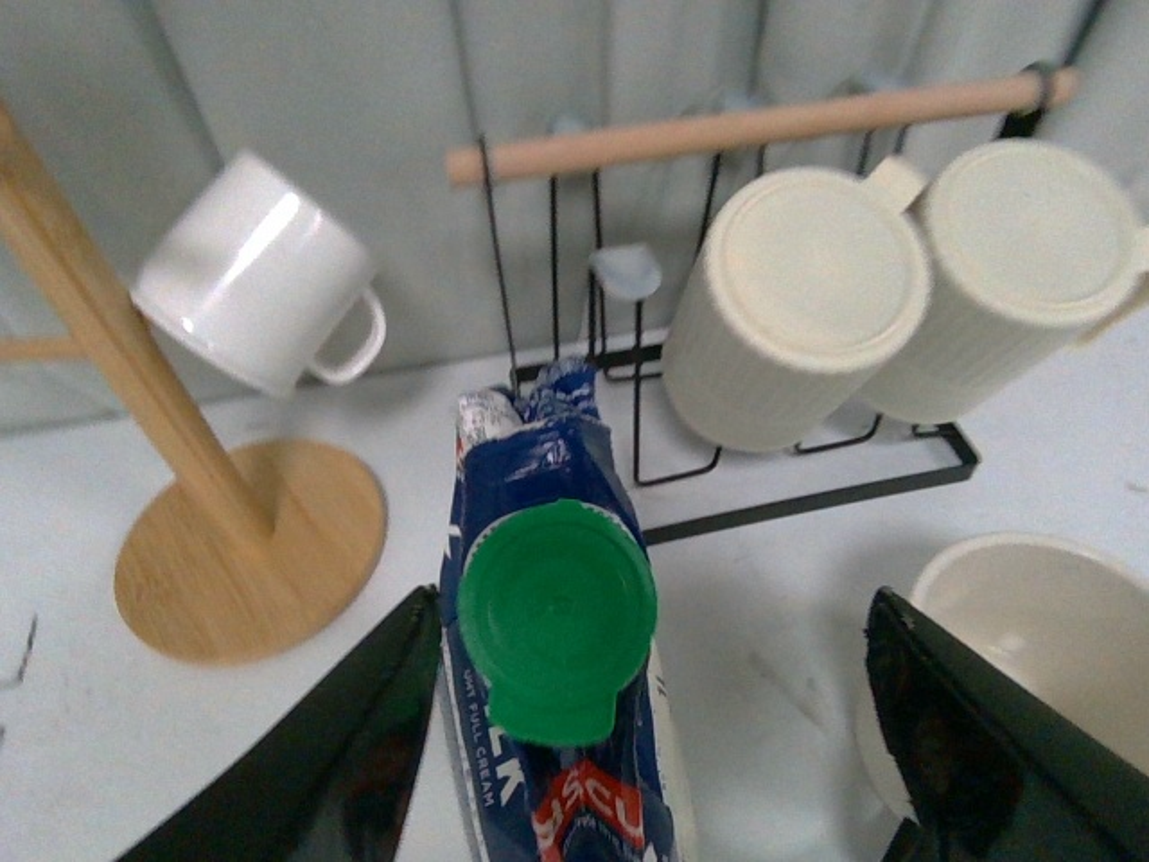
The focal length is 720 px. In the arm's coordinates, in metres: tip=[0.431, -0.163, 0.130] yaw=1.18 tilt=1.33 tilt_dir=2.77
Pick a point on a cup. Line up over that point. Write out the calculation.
Cup: at (257, 273)
Spot straight below the gripper: (637, 593)
Gap right in the picture ≈ -0.120 m
Gap up in the picture ≈ 0.158 m
Picture right, in the arm's axes = (cos(yaw), sin(yaw)) = (cos(1.18), sin(1.18)) = (0.381, 0.925)
Picture up, in the arm's axes = (-sin(yaw), cos(yaw)) = (-0.925, 0.381)
Move = gap right × picture right + gap up × picture up = -0.120 × (0.381, 0.925) + 0.158 × (-0.925, 0.381) = (-0.192, -0.051) m
Target = tip + move = (0.431, -0.163) + (-0.192, -0.051) = (0.239, -0.214) m
Distance to move = √((-0.192)² + (-0.051)²) = 0.199 m
Lined up already (within 0.02 m)? 0.199 ≥ 0.02, so no
